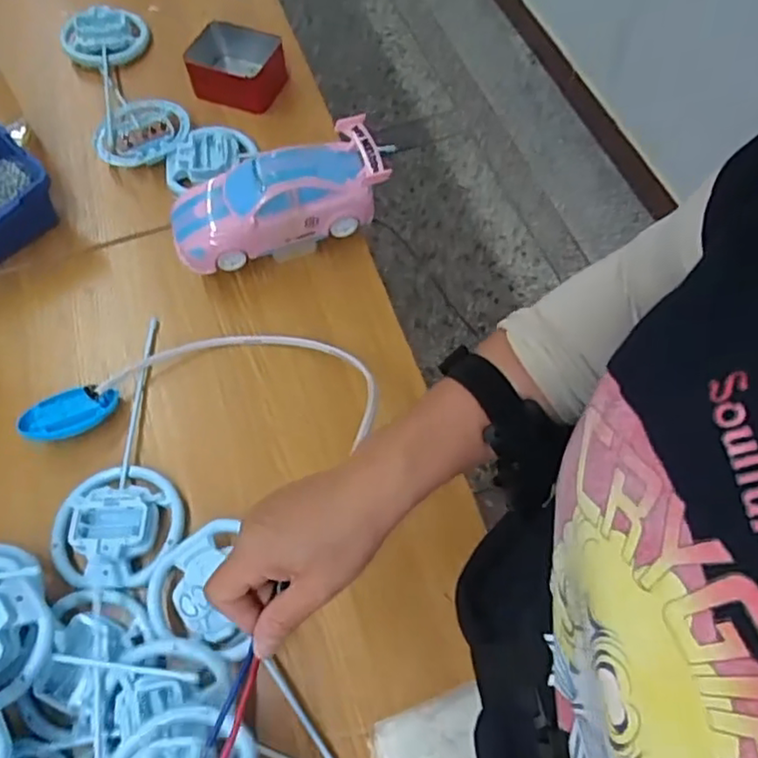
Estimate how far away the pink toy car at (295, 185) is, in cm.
59.8
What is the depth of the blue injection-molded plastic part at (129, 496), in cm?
54.6
